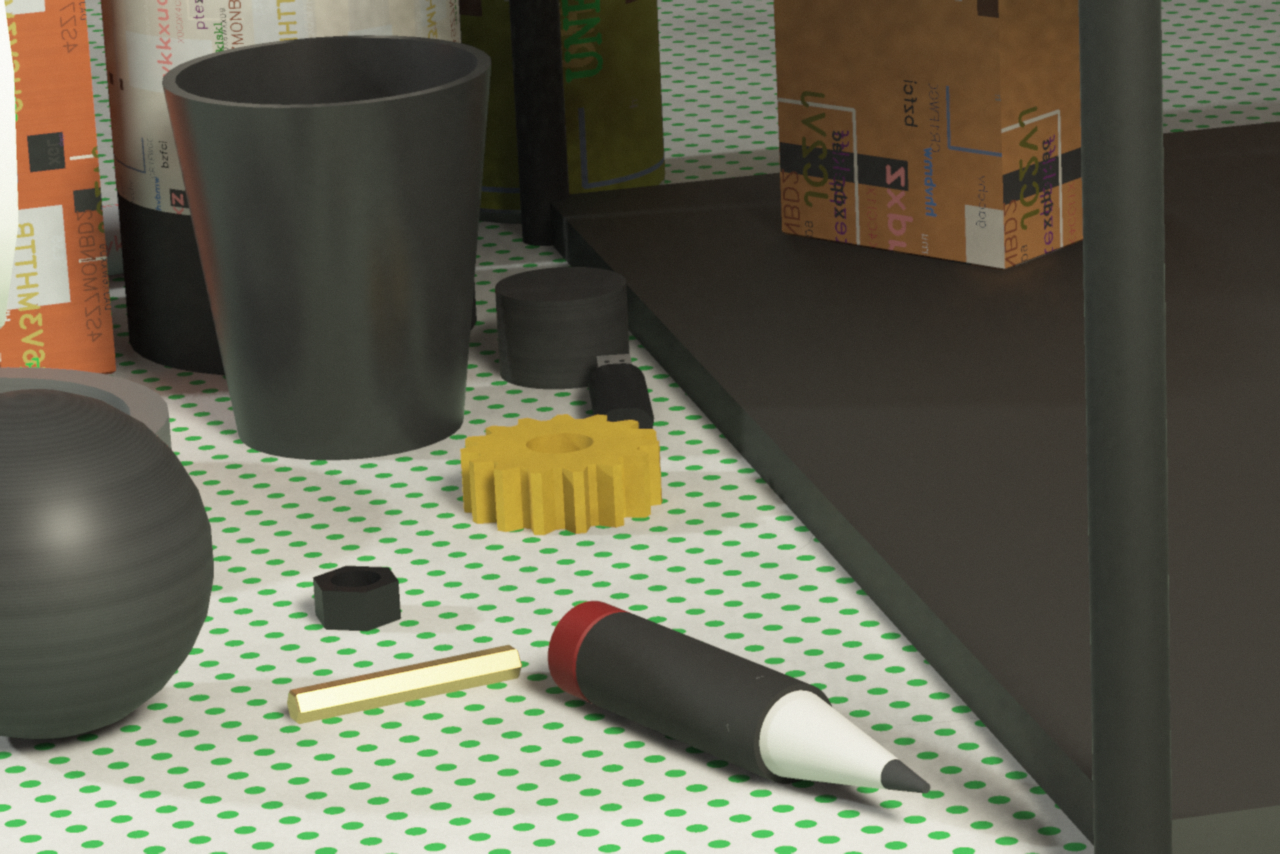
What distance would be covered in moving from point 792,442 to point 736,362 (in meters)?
0.066

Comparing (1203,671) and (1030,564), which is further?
(1030,564)

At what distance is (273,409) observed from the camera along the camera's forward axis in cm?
102.5

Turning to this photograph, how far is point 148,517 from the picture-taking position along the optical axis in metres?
0.835

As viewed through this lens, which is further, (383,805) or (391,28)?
(391,28)

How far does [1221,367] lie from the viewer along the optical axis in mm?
1022

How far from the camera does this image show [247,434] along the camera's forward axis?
3.401 feet

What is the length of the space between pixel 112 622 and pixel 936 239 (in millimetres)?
348

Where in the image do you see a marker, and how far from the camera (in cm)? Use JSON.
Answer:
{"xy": [716, 701], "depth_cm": 82.3}

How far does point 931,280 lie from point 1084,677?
0.934ft

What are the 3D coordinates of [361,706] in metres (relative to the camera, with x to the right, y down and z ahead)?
(-0.054, 0.054, 0.867)

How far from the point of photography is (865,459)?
96.8 centimetres

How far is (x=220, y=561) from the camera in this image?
0.960 m

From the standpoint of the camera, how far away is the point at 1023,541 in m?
0.910

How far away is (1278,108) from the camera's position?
51.79 inches

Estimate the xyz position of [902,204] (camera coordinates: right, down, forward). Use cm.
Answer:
(6.6, -5.6, 112.6)

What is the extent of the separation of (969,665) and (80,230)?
0.324m

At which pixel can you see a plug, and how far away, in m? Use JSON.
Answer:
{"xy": [620, 391], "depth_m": 1.032}

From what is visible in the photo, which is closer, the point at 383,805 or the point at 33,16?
the point at 383,805
